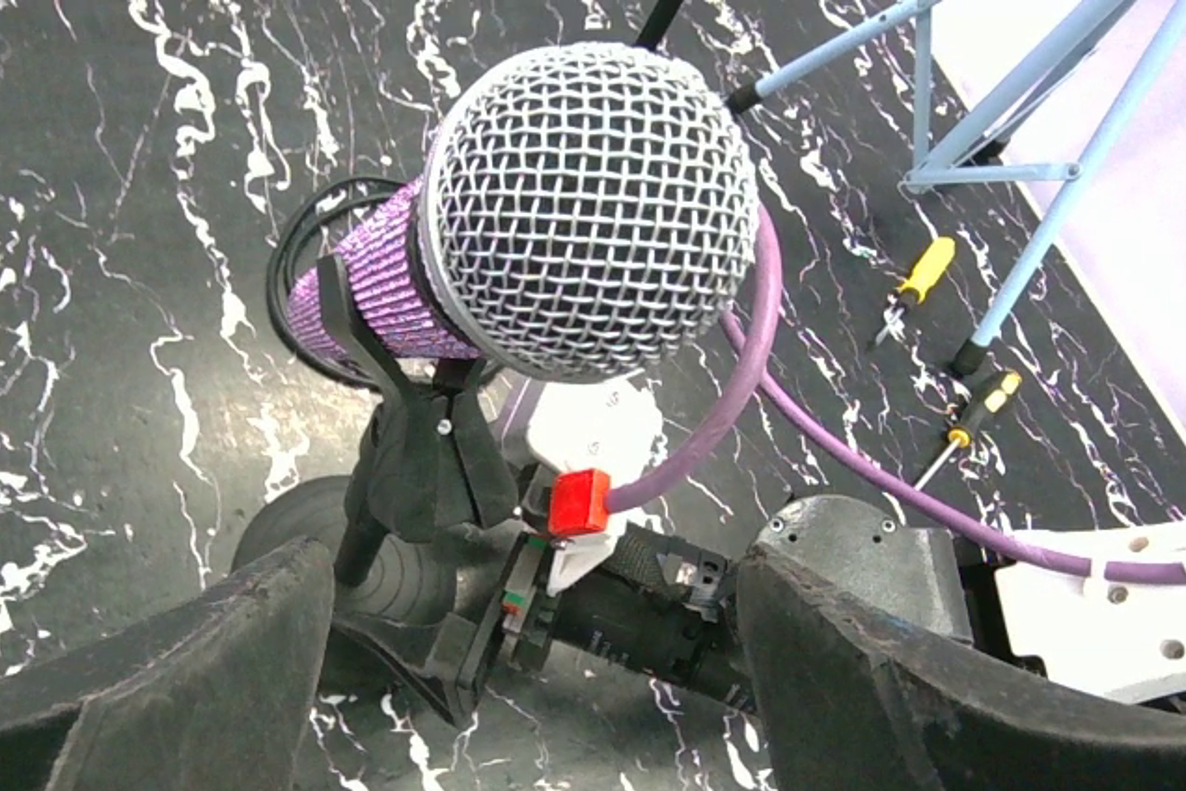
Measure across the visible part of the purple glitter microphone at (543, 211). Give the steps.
Real span ~ 5.0 cm
Edges: (440, 126), (694, 337)
Span in pixels = sqrt((694 - 440)**2 + (337 - 126)**2) = 330 px
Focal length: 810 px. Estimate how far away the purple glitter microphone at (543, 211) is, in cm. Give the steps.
Depth = focal length * real span / span in pixels = 810 * 5.0 / 330 = 12.3 cm
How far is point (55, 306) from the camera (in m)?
0.416
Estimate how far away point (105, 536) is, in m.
0.380
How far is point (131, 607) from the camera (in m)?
0.371
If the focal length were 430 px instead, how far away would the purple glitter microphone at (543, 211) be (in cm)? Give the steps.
Depth = focal length * real span / span in pixels = 430 * 5.0 / 330 = 6.5 cm
